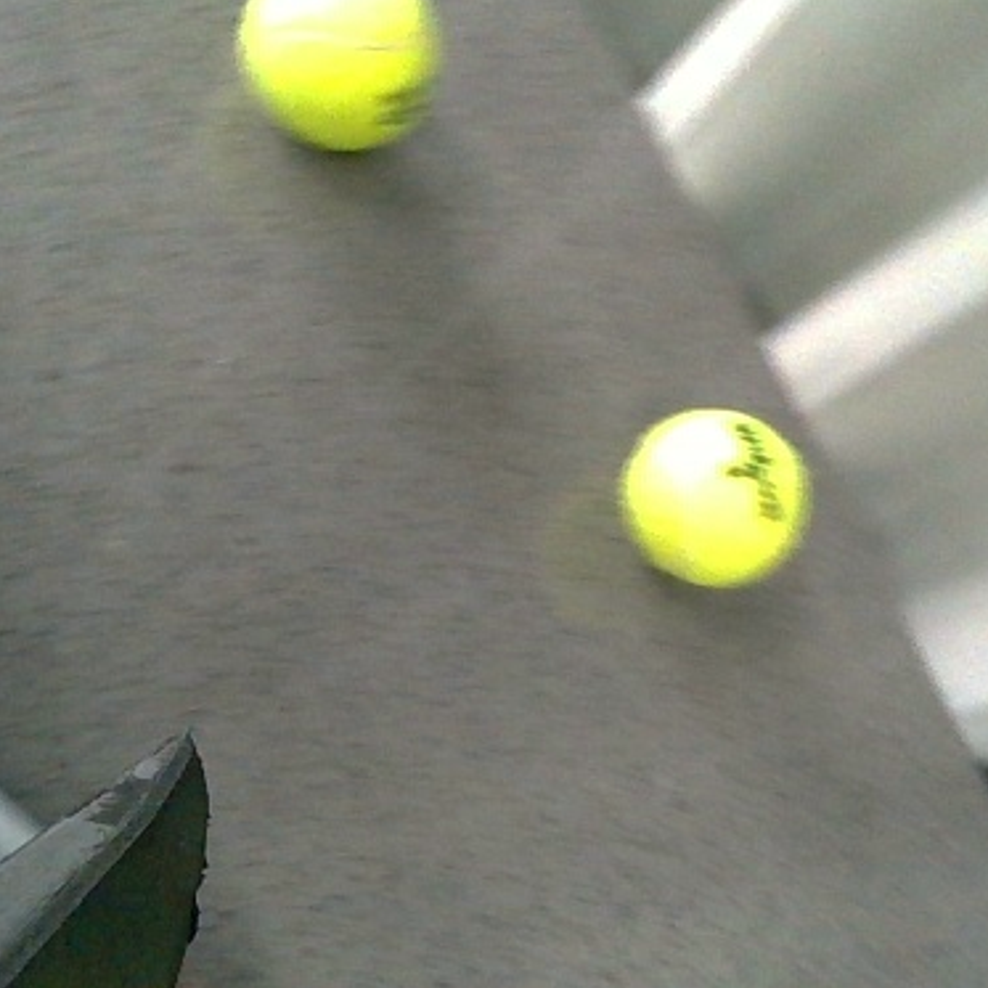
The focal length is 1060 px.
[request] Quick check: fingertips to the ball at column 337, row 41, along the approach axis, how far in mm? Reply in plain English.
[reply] In the pointing direction, the distance still to close between the jaws and the ball at column 337, row 41 is 315mm.
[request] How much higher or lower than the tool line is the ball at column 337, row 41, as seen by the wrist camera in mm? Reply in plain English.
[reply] To bring the jaws onto the ball at column 337, row 41 vertically in the wrist view, the gripper should travel 37mm up.
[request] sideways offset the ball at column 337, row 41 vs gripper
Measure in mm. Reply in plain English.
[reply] Laterally, the ball at column 337, row 41 lies away from the gripper tips by 80mm to the left.
